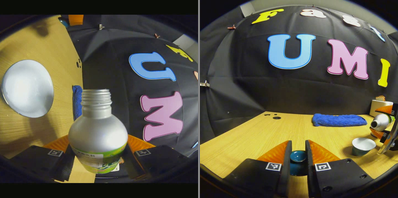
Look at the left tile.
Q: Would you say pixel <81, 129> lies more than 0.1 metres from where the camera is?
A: no
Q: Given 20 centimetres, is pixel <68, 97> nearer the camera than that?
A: no
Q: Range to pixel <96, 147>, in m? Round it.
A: Around 0.07 metres.
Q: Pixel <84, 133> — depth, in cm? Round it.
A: 8 centimetres.
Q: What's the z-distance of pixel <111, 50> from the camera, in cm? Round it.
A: Looks like 49 centimetres.
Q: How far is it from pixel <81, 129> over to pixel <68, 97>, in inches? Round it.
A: They're about 9 inches apart.
